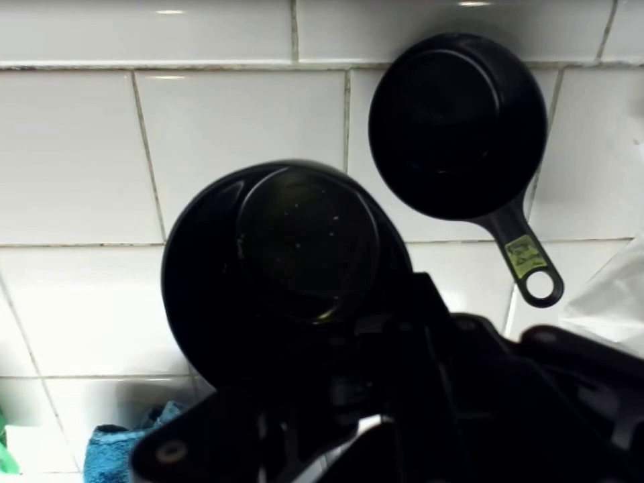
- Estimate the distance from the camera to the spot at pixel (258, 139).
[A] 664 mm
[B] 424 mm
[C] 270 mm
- C
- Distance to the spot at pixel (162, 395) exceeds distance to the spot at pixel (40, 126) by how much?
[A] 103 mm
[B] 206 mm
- A
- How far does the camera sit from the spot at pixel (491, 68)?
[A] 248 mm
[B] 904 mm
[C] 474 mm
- A
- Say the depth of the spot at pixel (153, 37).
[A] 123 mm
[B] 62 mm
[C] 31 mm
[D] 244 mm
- D
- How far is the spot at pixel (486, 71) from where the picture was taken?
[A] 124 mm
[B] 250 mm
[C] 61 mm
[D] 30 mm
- B
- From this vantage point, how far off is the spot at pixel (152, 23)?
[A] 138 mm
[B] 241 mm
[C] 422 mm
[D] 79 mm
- B
